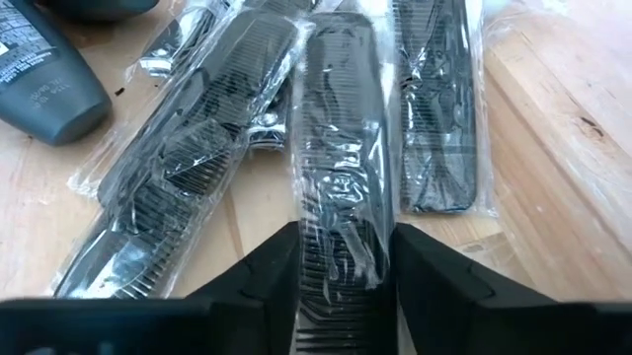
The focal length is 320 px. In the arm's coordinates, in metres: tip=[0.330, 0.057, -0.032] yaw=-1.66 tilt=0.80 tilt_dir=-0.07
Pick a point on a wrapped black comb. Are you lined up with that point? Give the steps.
Wrapped black comb: pixel (340, 187)
Spot straight below the gripper: (346, 233)
Offset right in the image ≈ -0.003 m
Offset up in the image ≈ 0.009 m
Image right, in the arm's axes = (cos(yaw), sin(yaw)) = (cos(-1.66), sin(-1.66)) = (-0.089, -0.996)
Image up, in the arm's axes = (-sin(yaw), cos(yaw)) = (0.996, -0.089)
Move = offset right × image right + offset up × image up = -0.003 × (-0.089, -0.996) + 0.009 × (0.996, -0.089) = (0.009, 0.002) m
New position = tip + move = (0.330, 0.057) + (0.009, 0.002) = (0.339, 0.059) m
Distance to move = √(0.009² + 0.002²) = 0.009 m
Lined up (within 0.02 m)? 0.009 < 0.02, so yes
